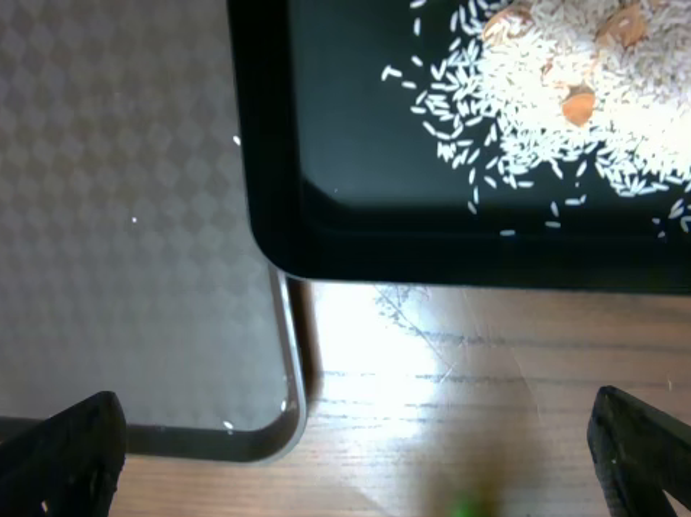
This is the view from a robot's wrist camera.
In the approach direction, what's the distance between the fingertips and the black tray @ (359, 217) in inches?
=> 5.5 inches.
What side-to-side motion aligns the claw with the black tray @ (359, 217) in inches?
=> Right by 0.2 inches.
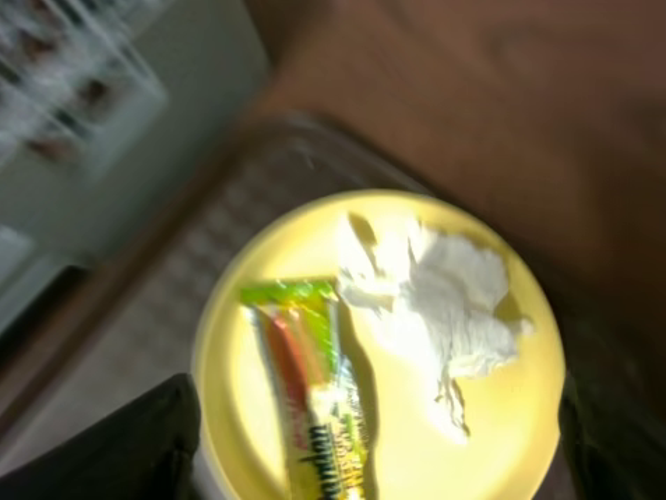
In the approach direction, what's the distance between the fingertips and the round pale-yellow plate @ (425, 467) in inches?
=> 3.7 inches.
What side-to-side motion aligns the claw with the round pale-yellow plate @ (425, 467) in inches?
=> Right by 1.1 inches.
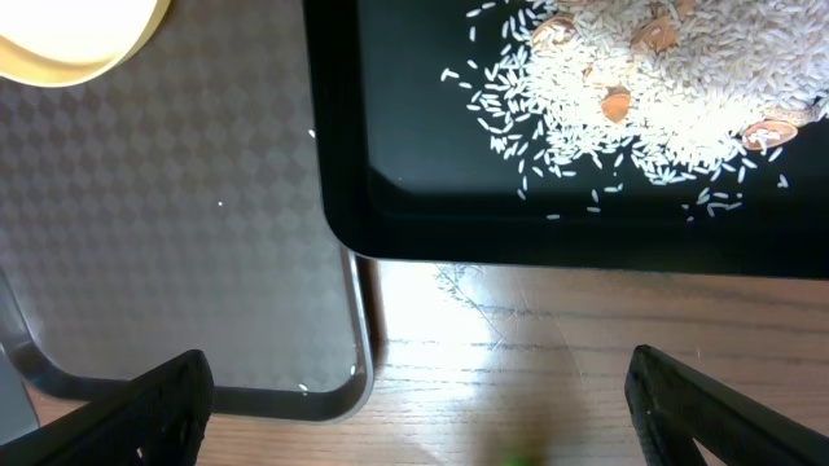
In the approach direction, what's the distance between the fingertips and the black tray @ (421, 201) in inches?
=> 5.5 inches.
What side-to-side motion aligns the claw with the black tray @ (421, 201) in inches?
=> Right by 0.2 inches.
